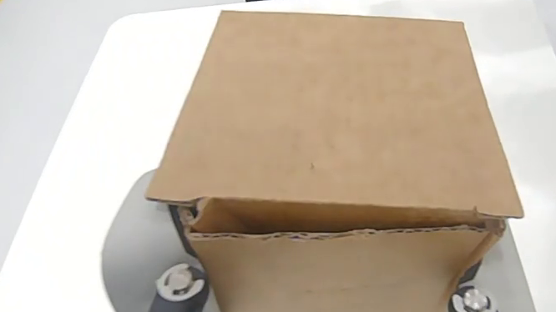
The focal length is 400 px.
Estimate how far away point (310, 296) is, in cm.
11.4
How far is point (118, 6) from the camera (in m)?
1.787
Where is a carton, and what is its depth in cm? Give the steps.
Pixel: (329, 131)
Edges: (156, 170), (512, 181)
Apparent span = sqrt((512 - 156)**2 + (181 - 170)**2) = 356 px
Actual span ~ 8.2 cm
Distance from the camera = focal length * actual span / apparent span = 400 * 8.2 / 356 = 9.2 cm
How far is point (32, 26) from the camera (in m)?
1.777
